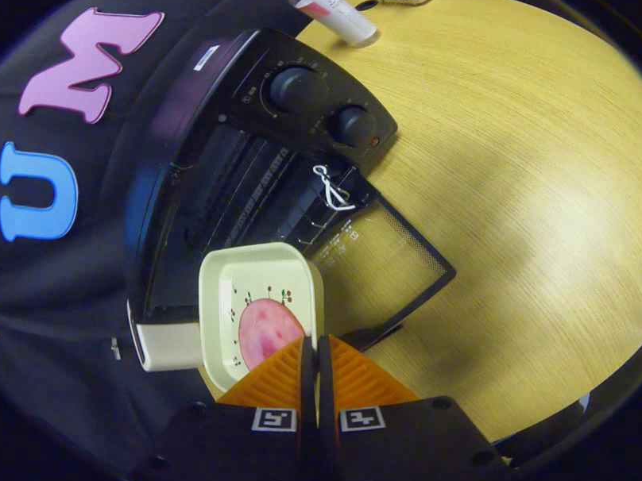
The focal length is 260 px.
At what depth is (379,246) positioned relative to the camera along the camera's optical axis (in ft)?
0.86

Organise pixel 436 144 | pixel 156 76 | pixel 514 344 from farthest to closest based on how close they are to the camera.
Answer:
pixel 156 76
pixel 436 144
pixel 514 344

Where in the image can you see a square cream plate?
[244,277]

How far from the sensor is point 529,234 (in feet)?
0.56

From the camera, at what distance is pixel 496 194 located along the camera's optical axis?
192 millimetres

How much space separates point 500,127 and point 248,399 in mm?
299

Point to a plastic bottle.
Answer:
(330, 11)

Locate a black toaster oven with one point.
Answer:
(244, 146)

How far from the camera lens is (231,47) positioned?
0.11 metres

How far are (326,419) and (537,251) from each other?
21.4 centimetres

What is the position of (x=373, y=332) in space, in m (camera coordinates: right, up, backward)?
(0.055, -0.112, -0.255)

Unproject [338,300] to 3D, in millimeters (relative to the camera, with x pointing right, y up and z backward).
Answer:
(20, -78, -288)

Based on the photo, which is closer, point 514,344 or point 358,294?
point 514,344

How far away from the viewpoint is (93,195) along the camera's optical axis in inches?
19.28

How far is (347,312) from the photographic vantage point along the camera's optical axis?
10.97 inches

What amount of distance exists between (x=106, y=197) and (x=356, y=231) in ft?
2.23

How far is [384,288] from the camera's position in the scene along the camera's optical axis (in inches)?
9.98

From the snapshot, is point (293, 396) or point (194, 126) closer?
point (293, 396)

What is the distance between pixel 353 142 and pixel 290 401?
0.656 feet

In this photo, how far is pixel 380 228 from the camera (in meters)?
0.26
